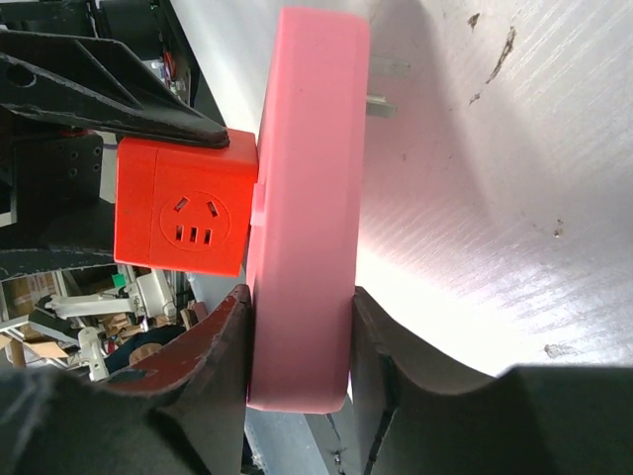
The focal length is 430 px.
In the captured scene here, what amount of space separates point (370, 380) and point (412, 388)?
0.03 meters

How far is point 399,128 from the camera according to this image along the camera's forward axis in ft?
0.60

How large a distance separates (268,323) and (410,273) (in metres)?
0.10

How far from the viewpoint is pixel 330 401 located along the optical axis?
12.6 centimetres

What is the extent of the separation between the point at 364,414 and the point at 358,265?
146mm

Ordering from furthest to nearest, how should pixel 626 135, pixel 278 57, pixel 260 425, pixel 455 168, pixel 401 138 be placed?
pixel 260 425 → pixel 401 138 → pixel 455 168 → pixel 278 57 → pixel 626 135

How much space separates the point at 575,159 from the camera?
0.398ft

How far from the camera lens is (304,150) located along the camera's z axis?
130 mm

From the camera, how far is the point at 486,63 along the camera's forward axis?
138mm

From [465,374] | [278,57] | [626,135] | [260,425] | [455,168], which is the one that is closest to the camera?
[465,374]

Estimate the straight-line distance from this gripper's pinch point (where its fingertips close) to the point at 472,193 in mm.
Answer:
71

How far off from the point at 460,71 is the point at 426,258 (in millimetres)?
78

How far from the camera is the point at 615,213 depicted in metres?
0.12

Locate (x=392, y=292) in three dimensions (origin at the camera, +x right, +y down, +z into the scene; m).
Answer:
(0.039, 0.028, 0.220)

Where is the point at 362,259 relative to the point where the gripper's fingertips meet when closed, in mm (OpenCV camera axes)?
(30, -7, 86)

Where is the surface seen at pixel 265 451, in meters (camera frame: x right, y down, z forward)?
(-0.074, 0.313, 0.616)

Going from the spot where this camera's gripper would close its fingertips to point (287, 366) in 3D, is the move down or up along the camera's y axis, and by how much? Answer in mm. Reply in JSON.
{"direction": "down", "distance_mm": 19}

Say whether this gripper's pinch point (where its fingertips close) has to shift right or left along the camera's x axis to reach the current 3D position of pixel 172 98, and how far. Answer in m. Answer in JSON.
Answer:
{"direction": "left", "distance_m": 0.063}

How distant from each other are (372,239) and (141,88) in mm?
135

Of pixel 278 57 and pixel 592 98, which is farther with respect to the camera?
pixel 278 57

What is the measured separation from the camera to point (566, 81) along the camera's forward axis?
11.8 centimetres

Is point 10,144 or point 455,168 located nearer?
point 455,168

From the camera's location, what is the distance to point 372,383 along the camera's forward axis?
0.283 feet

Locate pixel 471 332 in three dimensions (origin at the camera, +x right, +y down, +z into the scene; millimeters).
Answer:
(64, 39, 177)

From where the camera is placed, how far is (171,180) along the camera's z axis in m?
0.18

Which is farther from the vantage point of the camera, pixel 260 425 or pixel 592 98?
pixel 260 425

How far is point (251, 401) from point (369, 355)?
0.169ft
